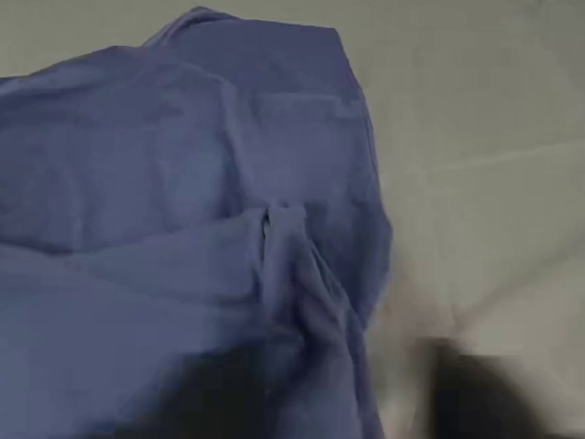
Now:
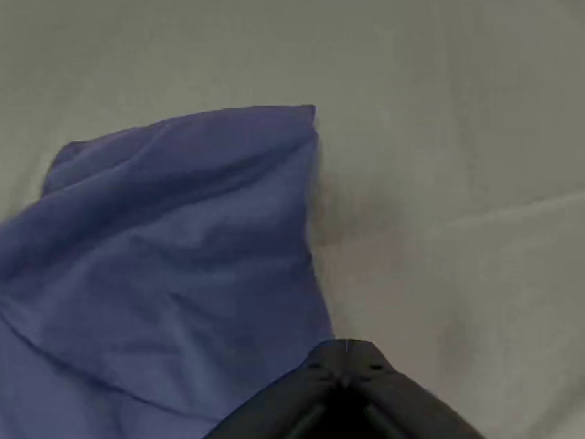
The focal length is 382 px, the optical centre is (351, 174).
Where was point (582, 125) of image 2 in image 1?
[520, 109]
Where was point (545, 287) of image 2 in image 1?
[476, 218]
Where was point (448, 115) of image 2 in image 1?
[407, 100]
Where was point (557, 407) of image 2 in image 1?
[487, 304]
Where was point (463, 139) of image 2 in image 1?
[417, 117]
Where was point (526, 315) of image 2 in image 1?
[460, 236]
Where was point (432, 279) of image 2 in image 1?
[388, 208]
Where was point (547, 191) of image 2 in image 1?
[483, 154]
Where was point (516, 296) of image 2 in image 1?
[452, 223]
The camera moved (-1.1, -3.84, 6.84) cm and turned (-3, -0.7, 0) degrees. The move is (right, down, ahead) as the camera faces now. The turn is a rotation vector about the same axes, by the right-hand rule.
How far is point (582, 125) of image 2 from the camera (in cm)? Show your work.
Same point in image 1: (520, 109)
Lens distortion: too large to triangulate
Depth ~ 23.2 cm
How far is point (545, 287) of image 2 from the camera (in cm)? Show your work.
Same point in image 1: (476, 218)
Lens distortion: too large to triangulate
Depth ~ 16.3 cm
